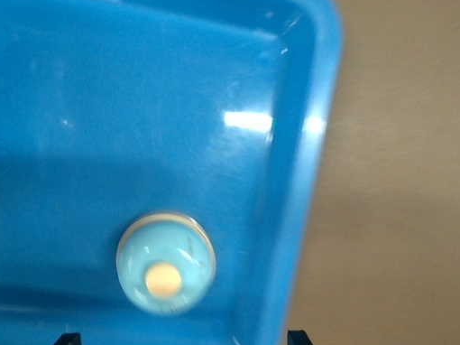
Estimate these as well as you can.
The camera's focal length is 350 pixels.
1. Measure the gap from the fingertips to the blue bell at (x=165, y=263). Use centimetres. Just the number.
5.2
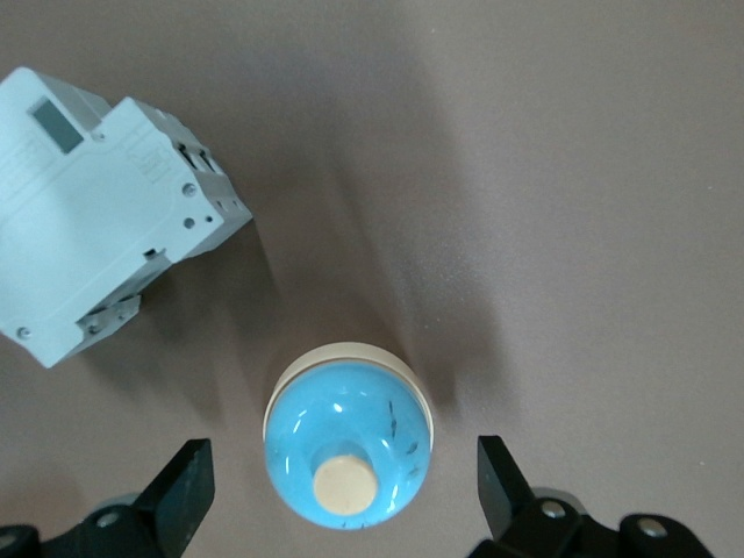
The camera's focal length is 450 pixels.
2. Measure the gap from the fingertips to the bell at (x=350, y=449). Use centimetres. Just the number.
2.5
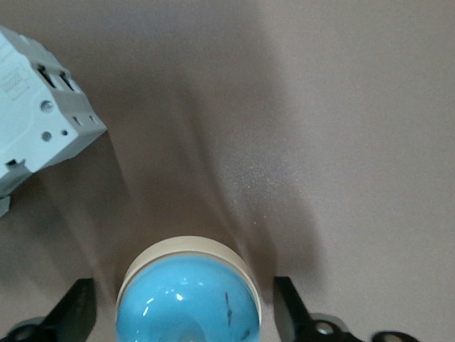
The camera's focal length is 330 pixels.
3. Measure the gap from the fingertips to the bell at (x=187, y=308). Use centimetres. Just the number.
4.7
